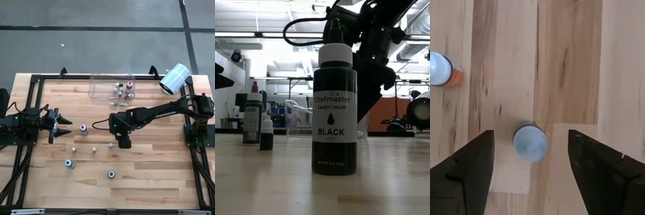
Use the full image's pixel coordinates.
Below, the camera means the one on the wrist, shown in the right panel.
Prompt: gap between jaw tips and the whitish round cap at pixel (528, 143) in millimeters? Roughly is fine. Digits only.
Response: 10

